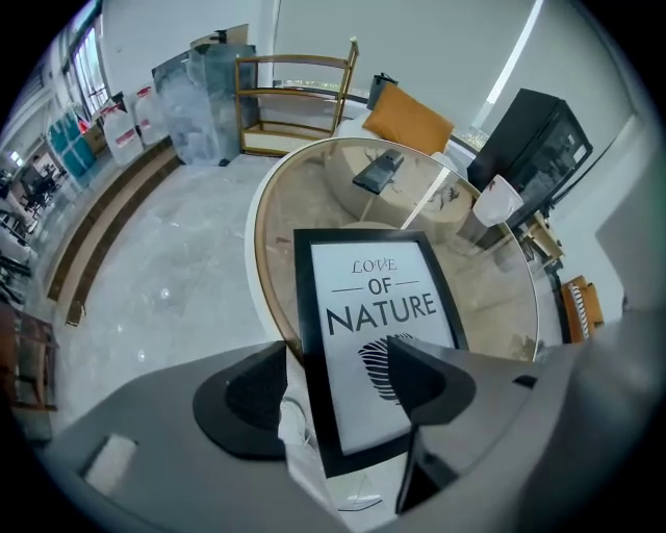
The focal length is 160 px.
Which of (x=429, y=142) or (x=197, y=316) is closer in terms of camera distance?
(x=197, y=316)

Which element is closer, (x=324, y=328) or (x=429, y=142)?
(x=324, y=328)

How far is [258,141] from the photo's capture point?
0.872 meters

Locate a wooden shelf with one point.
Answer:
(297, 93)

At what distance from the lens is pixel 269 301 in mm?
127

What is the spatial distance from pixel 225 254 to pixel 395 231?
2.317ft

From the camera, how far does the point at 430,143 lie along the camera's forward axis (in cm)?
76.1

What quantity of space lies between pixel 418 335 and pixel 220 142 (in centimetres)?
135.0

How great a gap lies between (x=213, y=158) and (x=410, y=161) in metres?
1.255

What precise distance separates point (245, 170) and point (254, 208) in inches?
41.24

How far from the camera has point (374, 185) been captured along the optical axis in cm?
21.4

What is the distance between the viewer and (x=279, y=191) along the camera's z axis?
0.218 m

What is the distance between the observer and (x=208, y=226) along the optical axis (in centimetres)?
64.9

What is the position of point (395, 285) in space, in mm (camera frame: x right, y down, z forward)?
(49, 16, 122)

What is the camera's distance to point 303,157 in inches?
10.19

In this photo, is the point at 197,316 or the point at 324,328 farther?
the point at 197,316

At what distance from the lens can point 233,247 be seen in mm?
623

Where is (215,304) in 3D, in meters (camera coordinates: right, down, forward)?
(-0.449, 0.145, 0.504)
